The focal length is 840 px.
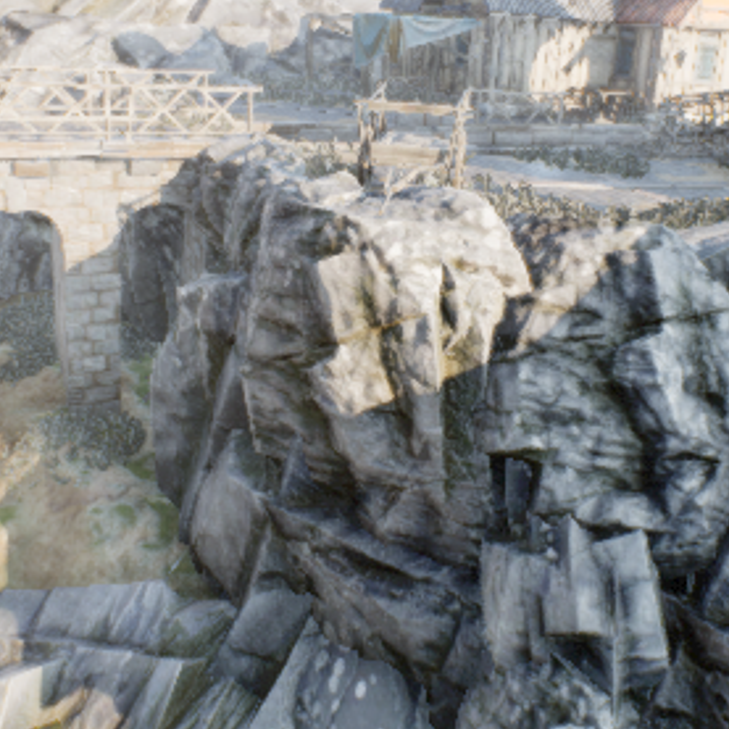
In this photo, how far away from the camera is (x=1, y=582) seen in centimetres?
1554

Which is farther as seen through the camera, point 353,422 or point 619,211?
point 619,211

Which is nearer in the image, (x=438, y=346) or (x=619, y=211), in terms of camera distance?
(x=438, y=346)

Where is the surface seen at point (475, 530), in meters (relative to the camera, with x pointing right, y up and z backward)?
(1.45, -2.05, -11.38)

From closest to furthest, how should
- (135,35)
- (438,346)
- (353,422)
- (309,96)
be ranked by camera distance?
(438,346)
(353,422)
(309,96)
(135,35)

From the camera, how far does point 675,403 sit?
10.2m

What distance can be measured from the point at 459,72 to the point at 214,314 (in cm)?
1808

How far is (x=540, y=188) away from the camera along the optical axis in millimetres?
15747

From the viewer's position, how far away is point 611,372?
34.5 ft

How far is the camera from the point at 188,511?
15923 millimetres

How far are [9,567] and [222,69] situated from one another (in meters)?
22.5

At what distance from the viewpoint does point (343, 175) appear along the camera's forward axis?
13109mm

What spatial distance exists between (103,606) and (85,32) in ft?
84.1

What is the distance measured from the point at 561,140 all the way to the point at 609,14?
7289 mm

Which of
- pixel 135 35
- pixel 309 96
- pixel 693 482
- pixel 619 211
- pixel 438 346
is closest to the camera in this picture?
pixel 693 482

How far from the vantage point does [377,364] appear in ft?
38.2

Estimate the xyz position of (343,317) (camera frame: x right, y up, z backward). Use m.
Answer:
(-0.28, 0.72, -11.65)

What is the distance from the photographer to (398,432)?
1171cm

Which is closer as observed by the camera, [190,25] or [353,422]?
[353,422]

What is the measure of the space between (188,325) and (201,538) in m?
3.83

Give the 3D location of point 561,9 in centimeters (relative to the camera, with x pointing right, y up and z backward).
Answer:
(683, 1229, -2726)

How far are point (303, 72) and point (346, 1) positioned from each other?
10.7 meters

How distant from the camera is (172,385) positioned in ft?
54.5
